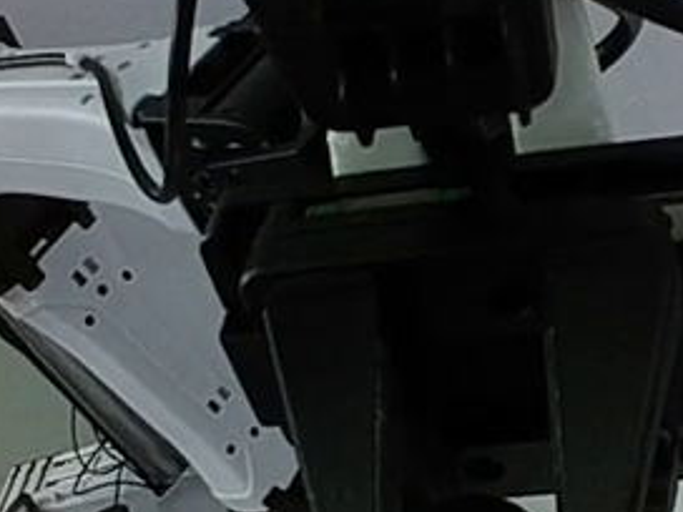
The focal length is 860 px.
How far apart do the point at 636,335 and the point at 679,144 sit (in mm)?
44

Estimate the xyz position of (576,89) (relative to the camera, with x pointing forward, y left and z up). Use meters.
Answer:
(0.146, -0.041, 0.029)

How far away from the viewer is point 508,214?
5.50 inches

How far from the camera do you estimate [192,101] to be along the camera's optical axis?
27.9 centimetres

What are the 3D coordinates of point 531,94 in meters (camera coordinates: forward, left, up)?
(0.110, -0.025, 0.021)

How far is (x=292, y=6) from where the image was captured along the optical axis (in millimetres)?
100

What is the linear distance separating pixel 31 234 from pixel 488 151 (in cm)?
34.1

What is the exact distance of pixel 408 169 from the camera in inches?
6.15

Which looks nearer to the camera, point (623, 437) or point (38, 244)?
point (623, 437)

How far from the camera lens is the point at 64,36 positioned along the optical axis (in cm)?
58.0

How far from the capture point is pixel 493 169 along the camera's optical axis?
0.492ft

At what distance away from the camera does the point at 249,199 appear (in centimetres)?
16.0

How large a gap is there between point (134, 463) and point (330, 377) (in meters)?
0.75

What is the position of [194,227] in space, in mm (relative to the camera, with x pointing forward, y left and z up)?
(311, 53, 10)

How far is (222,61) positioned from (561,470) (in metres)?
0.21

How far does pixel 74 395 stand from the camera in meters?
0.78

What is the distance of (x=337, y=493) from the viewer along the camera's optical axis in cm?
11.8

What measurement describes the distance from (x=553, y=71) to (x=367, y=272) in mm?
46

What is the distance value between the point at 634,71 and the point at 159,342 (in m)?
0.34
